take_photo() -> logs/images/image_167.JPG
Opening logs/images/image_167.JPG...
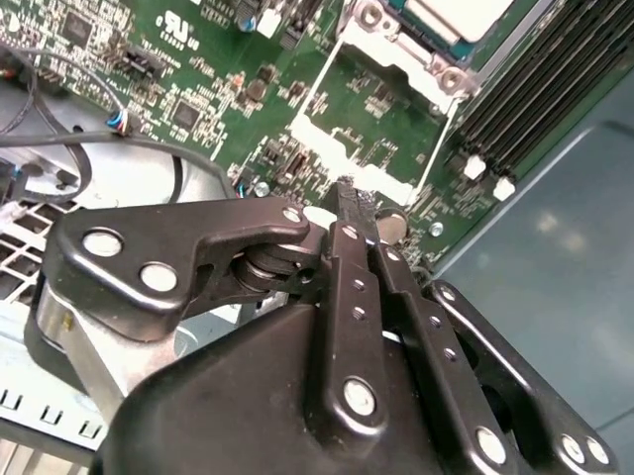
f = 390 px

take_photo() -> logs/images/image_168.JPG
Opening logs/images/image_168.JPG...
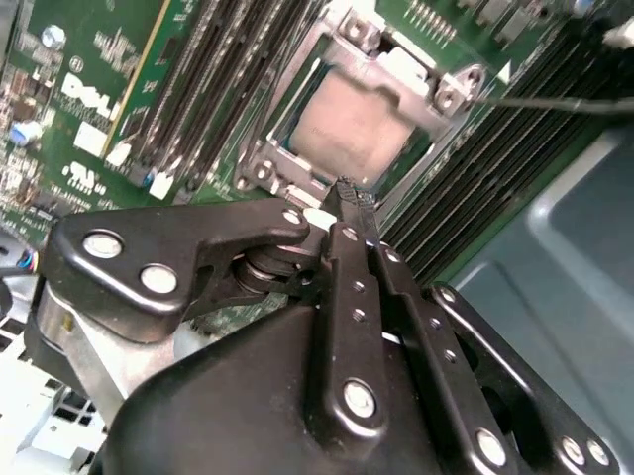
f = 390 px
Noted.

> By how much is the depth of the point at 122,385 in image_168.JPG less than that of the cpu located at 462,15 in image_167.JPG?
10.2 centimeters
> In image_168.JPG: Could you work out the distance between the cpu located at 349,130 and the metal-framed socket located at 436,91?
3.8 centimeters
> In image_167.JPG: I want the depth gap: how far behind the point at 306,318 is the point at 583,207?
8.5 centimeters
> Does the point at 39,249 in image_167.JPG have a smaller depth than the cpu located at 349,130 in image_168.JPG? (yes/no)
no
